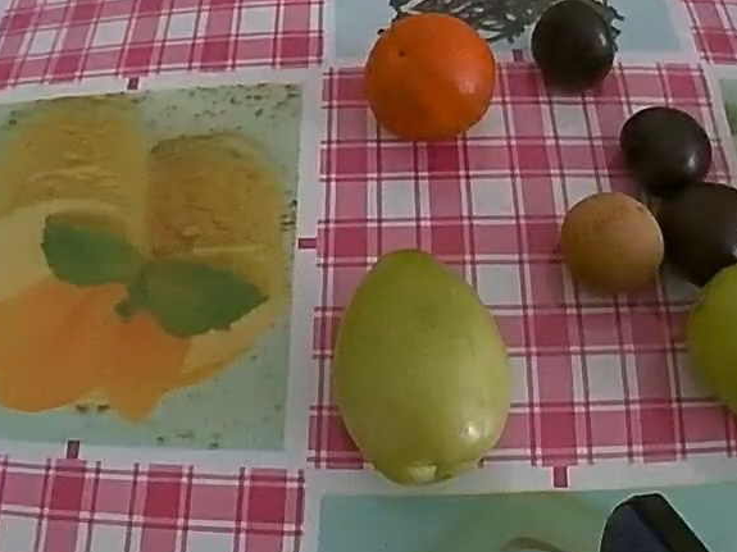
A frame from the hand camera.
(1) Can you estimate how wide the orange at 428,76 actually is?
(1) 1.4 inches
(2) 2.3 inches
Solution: 1
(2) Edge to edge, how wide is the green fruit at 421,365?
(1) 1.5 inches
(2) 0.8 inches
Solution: 1
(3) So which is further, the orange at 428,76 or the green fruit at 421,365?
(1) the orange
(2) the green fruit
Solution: 1
